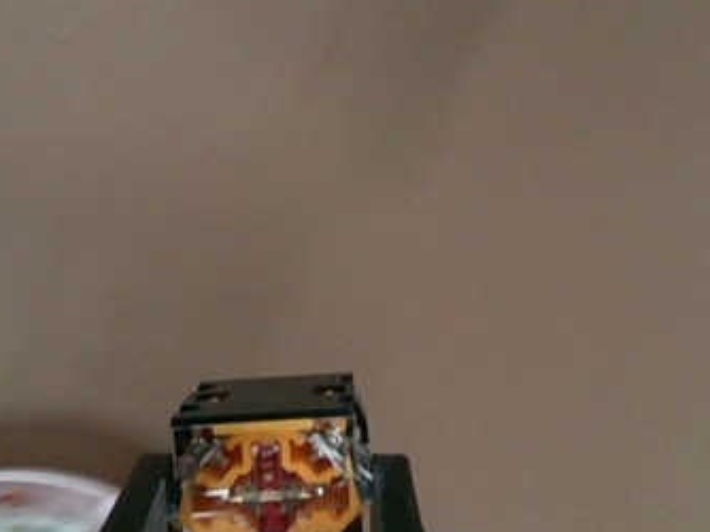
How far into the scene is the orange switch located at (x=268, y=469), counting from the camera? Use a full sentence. Looking through the camera, the orange switch located at (x=268, y=469) is about 14.4 centimetres away.
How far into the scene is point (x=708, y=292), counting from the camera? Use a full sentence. Looking through the camera, point (x=708, y=292) is about 38.1 centimetres away.
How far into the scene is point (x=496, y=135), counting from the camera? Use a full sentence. Looking through the camera, point (x=496, y=135) is about 33.2 centimetres away.
